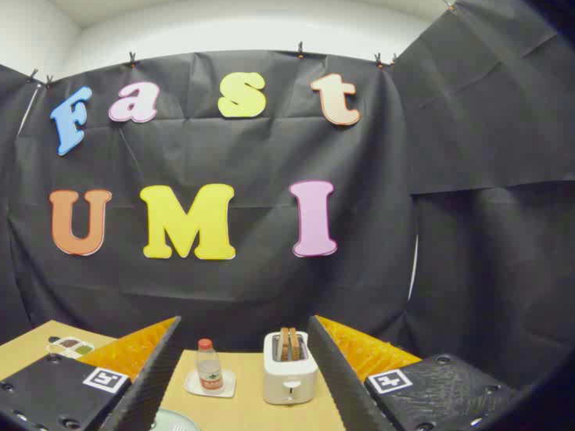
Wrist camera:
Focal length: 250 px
Prompt: i need the depth for the small white tray located at (225, 387)
Response: 52.0 cm

Prompt: Report the point-to-point distance between pixel (40, 205) and the small white tray located at (225, 387).
Response: 114.3 cm

Prompt: How far apart, point to point, are pixel (414, 276) and pixel (253, 223)?
Response: 68.4 cm

